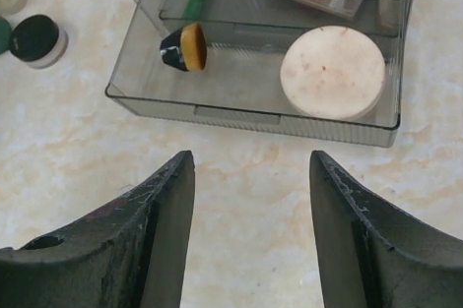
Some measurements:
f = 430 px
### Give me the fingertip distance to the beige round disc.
about 23.0 centimetres

